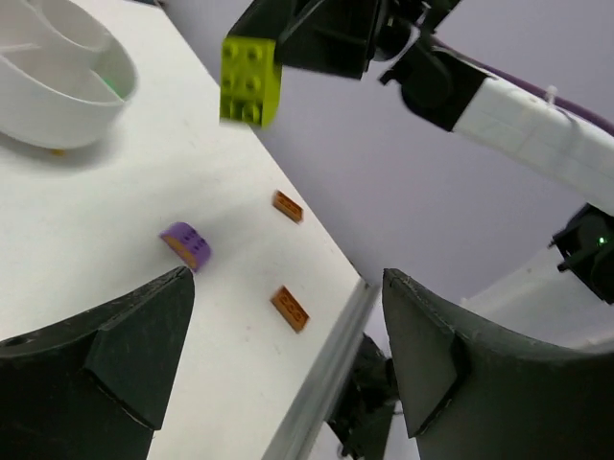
1. What is the longest dimension of the purple brick near (182, 239) in cm? Roughly is fine. Format: JSON
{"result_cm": 6}
2. For the green lego near (250, 83), is its width over 8cm? Format: JSON
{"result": false}
3. Which one is closer up, the white dish near (67, 72) or the purple brick near (182, 239)? Format: JSON
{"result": "white dish"}
4. Can I get the width of the purple brick near (182, 239) in cm? Roughly is fine. Format: JSON
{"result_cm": 3}
5. How far from the camera would you say the green lego near (250, 83) is in cm? Roughly is fine. Format: JSON
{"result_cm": 21}
